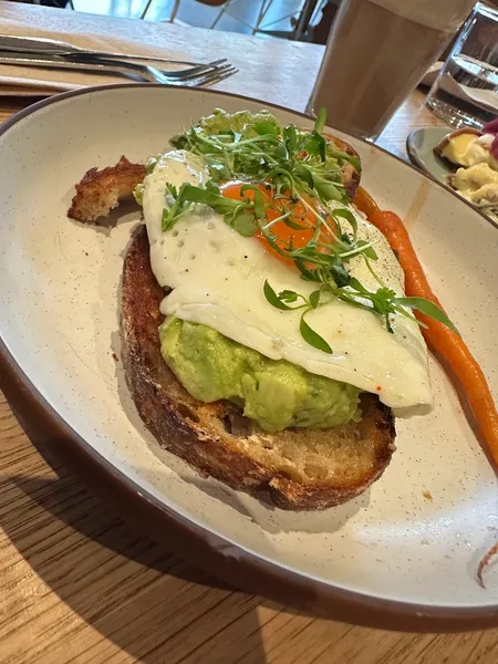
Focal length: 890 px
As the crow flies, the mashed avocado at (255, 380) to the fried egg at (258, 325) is 0.8 inches.
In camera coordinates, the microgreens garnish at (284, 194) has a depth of 13.6 inches.
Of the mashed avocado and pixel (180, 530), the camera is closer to pixel (180, 530).
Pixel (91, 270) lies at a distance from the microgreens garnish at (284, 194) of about 3.2 inches.
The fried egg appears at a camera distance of 12.0 inches.
